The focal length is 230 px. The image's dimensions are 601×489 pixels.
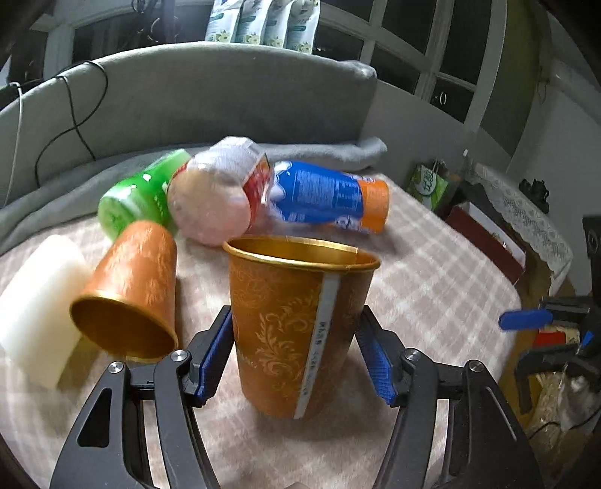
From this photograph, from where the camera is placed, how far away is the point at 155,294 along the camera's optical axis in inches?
4.37

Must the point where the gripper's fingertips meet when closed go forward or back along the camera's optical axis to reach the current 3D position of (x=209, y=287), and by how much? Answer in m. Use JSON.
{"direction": "forward", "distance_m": 0.049}

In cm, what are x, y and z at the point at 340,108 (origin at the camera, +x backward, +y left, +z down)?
(-36.1, -8.0, -25.9)

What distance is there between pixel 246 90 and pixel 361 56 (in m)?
1.291

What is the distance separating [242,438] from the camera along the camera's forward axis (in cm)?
10.1

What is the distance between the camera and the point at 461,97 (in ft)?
3.796

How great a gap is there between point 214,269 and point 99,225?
0.169m

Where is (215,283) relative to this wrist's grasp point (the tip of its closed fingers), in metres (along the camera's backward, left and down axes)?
(-0.054, 0.068, -0.007)

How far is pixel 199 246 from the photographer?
8.28 inches

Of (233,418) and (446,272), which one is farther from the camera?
(446,272)

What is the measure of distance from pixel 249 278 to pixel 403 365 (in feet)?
0.214

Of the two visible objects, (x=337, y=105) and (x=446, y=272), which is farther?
(x=337, y=105)

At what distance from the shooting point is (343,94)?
0.342m

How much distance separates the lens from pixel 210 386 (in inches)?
2.80

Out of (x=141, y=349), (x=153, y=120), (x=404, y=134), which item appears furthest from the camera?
(x=404, y=134)

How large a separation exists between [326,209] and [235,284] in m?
0.155

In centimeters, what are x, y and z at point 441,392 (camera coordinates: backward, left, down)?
(-6.0, -5.3, 5.2)

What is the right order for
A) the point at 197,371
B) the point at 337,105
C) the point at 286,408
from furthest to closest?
the point at 337,105 > the point at 286,408 > the point at 197,371

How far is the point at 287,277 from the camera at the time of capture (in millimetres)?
76

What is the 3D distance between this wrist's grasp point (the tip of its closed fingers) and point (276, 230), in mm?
132

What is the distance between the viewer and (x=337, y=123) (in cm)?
38.3

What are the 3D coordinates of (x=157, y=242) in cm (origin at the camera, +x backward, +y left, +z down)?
(-13.9, 9.6, -0.6)

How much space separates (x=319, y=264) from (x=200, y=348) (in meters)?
0.057

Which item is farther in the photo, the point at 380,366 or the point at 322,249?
the point at 322,249

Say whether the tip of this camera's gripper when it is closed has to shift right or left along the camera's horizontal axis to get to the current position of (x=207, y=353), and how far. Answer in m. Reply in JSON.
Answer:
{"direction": "left", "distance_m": 0.034}

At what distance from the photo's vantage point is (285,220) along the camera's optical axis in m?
0.243

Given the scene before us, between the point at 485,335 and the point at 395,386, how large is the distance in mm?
215
